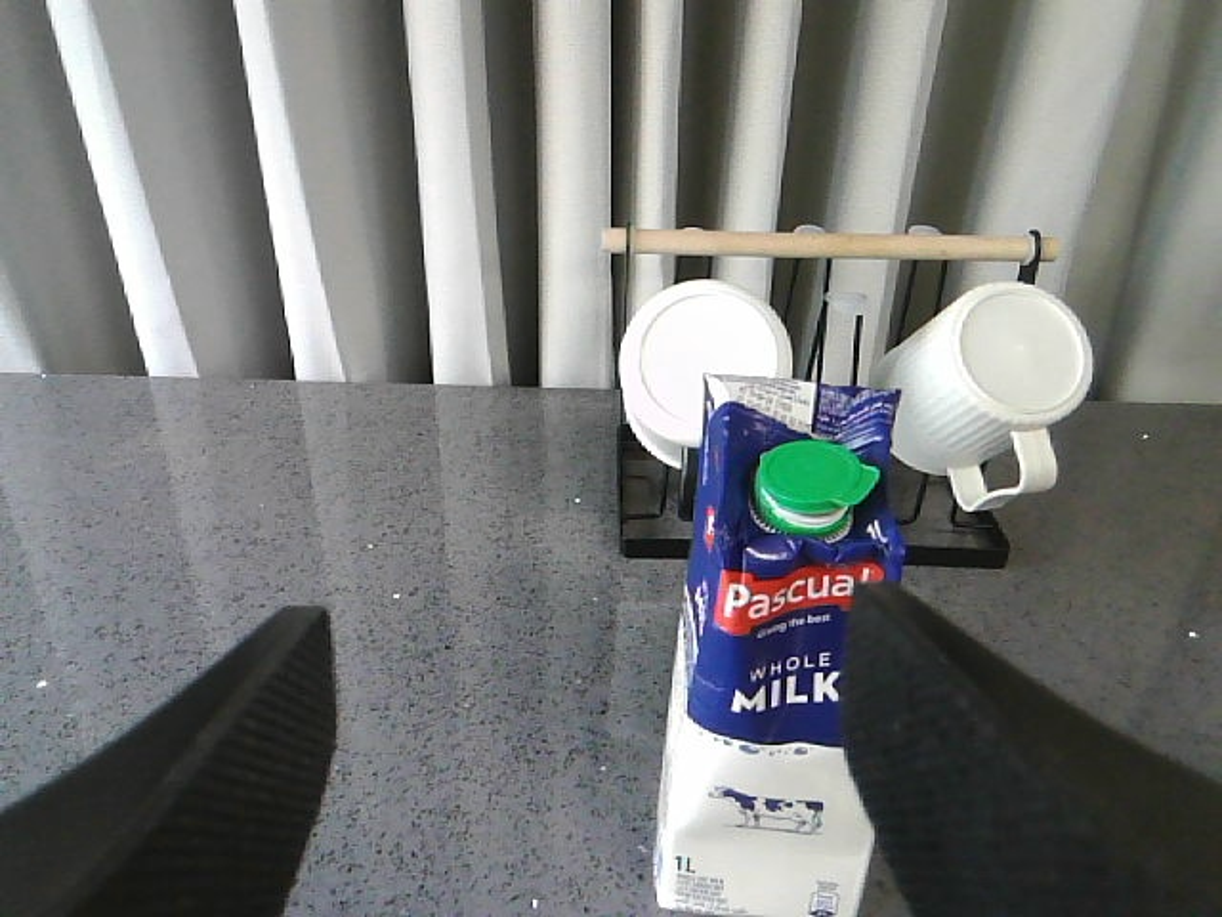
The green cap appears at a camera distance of 27.7 cm.
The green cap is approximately 3.4 cm in width.
